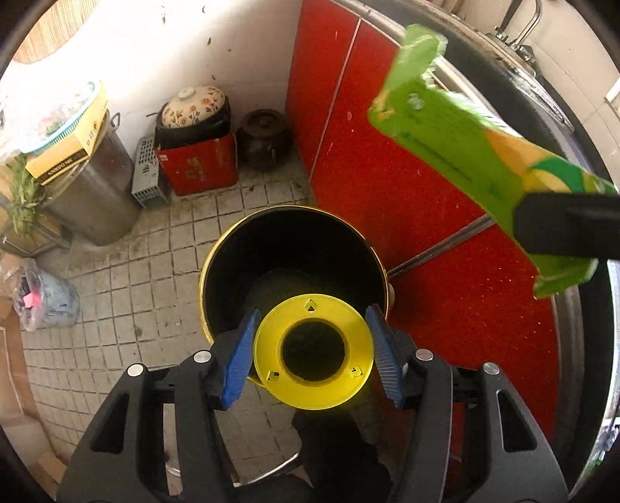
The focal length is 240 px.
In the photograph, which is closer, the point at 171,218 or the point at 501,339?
the point at 501,339

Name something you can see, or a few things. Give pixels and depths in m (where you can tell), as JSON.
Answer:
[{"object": "steel pot", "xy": [97, 194]}, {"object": "floral-lidded pot", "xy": [194, 116], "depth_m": 0.555}, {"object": "plastic bag", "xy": [47, 302]}, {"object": "yellow plastic ring", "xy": [314, 381]}, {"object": "dark jar", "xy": [264, 139], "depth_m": 0.731}]

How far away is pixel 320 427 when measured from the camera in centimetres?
47.1

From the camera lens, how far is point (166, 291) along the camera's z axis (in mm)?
696

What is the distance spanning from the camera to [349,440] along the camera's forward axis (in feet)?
1.318

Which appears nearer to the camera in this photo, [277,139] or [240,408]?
[240,408]

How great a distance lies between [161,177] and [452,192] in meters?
0.844

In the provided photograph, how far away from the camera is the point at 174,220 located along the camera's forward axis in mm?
781

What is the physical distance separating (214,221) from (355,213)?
1.769ft

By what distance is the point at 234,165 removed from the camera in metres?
0.778

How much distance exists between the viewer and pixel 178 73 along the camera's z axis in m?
0.527

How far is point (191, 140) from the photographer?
591 mm

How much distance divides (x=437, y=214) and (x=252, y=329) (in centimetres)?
26.4

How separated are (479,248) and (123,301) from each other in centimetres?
97.9

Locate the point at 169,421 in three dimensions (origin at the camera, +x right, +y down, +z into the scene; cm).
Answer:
(-48.9, 59.3, 55.3)

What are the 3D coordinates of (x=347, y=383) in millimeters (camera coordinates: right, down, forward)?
(18, 65, 103)

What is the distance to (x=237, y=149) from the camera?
2.550 ft

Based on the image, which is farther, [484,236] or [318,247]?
[318,247]
